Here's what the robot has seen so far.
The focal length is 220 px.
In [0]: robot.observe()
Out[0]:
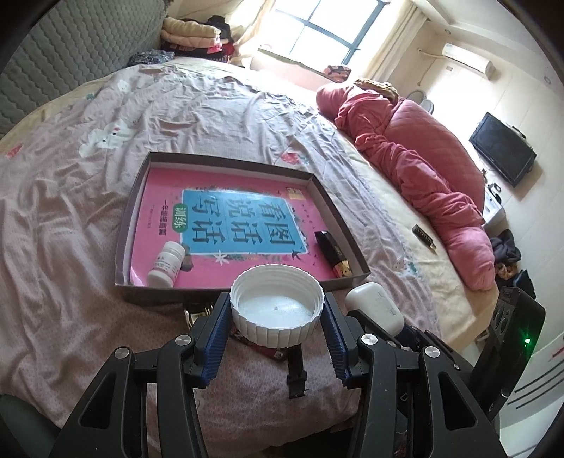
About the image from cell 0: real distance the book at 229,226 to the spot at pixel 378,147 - 0.758 metres.
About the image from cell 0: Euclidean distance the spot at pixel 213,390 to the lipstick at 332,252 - 0.228 metres.
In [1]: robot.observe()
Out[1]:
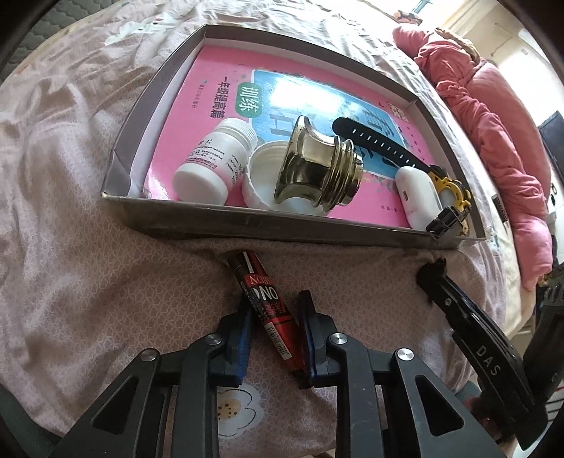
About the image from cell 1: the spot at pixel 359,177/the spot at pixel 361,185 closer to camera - The spot at pixel 359,177.
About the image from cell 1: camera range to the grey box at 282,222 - 0.088 metres.
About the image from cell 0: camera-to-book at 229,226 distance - 0.281 metres.
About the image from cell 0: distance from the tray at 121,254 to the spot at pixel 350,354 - 0.214 metres.
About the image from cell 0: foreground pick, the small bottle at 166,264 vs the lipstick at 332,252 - The small bottle.
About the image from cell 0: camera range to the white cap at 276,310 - 0.115 metres.
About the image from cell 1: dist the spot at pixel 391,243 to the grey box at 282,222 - 0.085 metres.
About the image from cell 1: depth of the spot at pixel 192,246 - 0.099 metres.
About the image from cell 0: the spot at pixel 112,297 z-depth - 0.154 metres.
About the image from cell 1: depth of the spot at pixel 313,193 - 0.088 metres.
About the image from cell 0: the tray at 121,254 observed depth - 0.177 metres.
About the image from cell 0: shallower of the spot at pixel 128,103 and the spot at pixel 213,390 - The spot at pixel 213,390.
